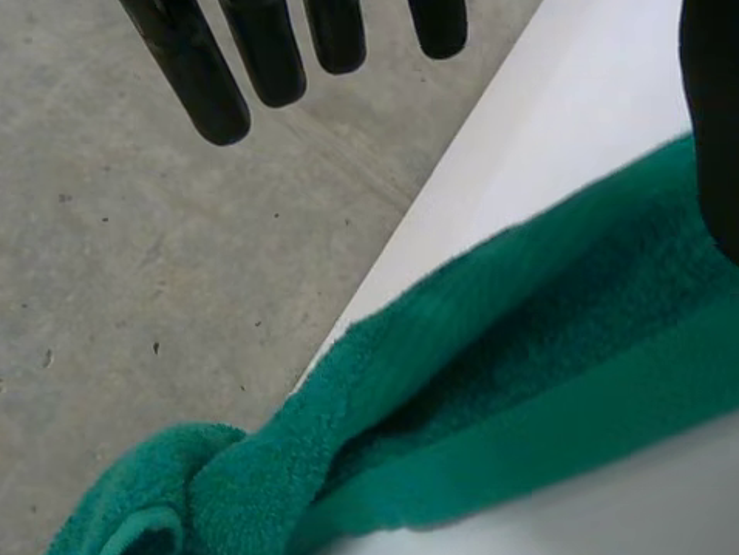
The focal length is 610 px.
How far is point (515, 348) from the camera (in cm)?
16.5
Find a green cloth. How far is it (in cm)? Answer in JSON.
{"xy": [595, 331], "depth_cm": 14.6}
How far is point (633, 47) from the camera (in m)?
0.30
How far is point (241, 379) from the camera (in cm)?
44.7
